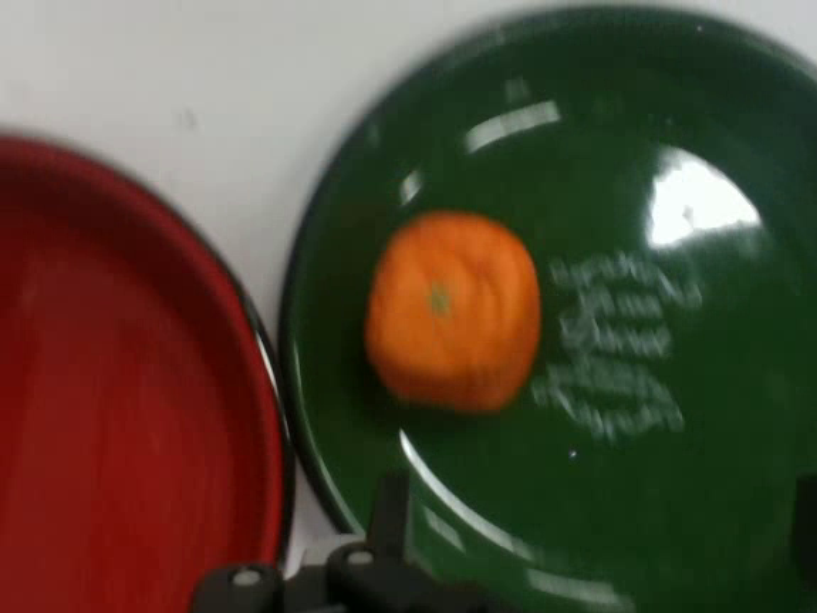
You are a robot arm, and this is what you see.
the orange fruit at (455,312), width
5.9 centimetres.
How much distance lies between the orange fruit at (455,312) and the red plate at (130,470), point to point?
13.9 centimetres.
How far back from the lens is the green plate at (767,454)?
30.4 centimetres.
Which is farther away in this picture, the orange fruit at (455,312) or the red plate at (130,470)?
The red plate.
